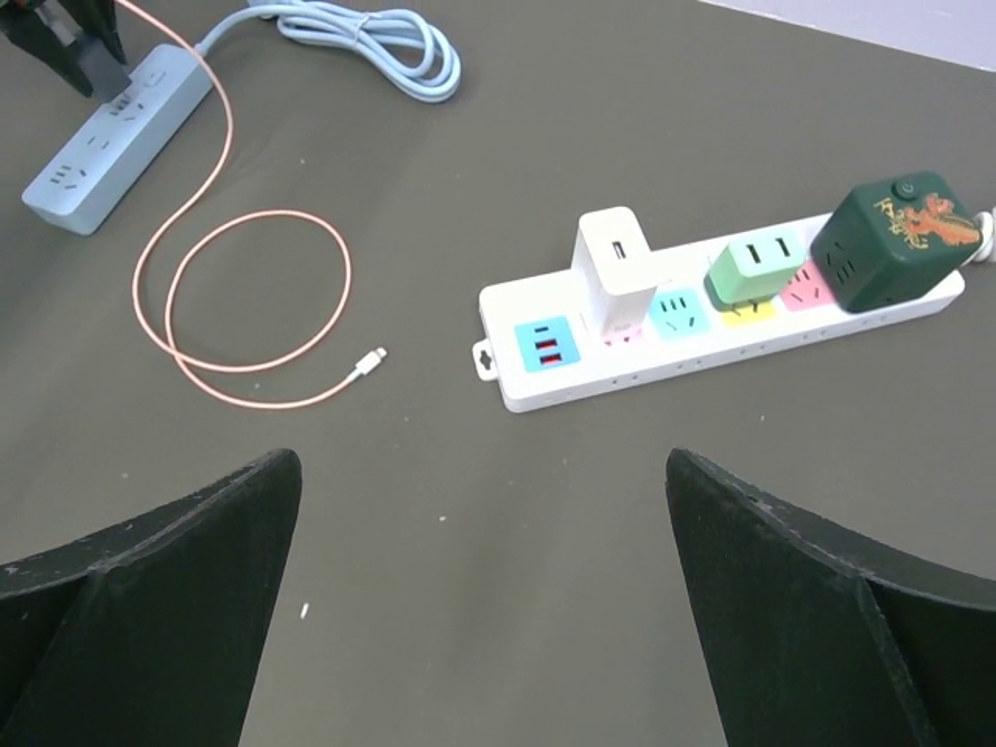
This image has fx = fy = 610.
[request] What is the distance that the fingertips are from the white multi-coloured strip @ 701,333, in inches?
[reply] 10.2
